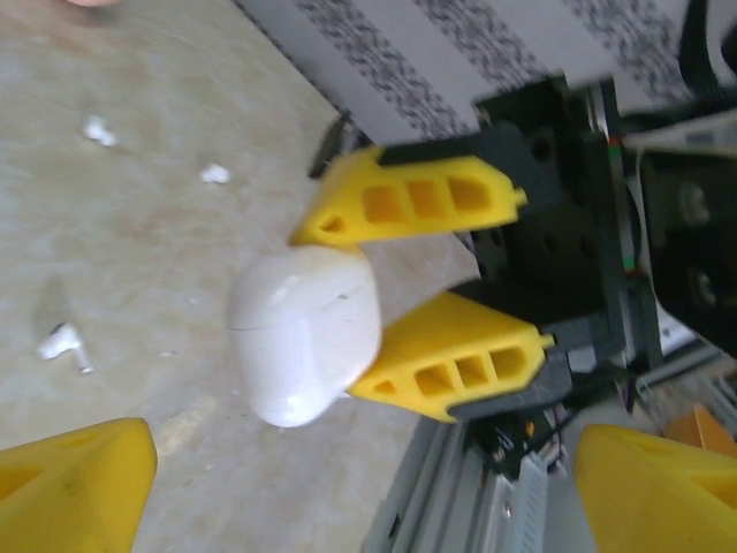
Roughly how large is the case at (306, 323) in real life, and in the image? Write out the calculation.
Physical size ≈ 4.3 cm
Edges: (286, 249), (329, 406)
Size in pixels = √((329 - 286)² + (406 - 249)²) = 163 px
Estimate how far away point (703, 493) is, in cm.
6.4
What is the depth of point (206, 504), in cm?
27.3
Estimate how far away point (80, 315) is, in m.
0.289
